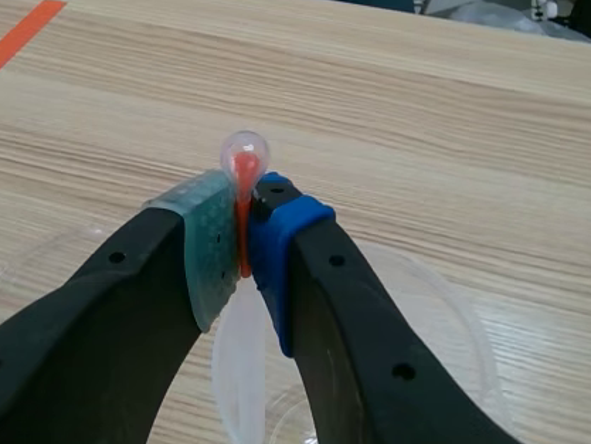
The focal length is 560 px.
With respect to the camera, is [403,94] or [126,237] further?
[403,94]

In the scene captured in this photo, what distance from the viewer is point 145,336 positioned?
0.09m

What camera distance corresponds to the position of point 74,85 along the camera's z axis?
0.36m

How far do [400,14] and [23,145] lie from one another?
0.28 m

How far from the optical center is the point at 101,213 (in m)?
0.29

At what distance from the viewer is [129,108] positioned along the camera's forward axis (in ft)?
1.13

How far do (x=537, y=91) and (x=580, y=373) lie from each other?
197 millimetres

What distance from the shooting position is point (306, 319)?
9.3 cm

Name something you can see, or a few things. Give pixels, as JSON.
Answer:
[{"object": "clear plastic beaker", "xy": [442, 328]}, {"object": "dropper", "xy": [243, 152]}]

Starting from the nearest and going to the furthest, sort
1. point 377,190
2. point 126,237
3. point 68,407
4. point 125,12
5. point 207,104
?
point 68,407
point 126,237
point 377,190
point 207,104
point 125,12

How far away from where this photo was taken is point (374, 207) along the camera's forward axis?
30.3cm

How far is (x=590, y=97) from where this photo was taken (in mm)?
364

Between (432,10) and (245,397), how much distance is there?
4.840ft

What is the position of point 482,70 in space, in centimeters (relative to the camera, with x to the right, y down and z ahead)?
(13.0, -10.5, 37.8)

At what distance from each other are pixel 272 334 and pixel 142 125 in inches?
6.26

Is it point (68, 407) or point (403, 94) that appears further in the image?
point (403, 94)

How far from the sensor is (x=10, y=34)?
389 mm

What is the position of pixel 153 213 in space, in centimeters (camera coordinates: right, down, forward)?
(-2.6, -0.2, 10.2)
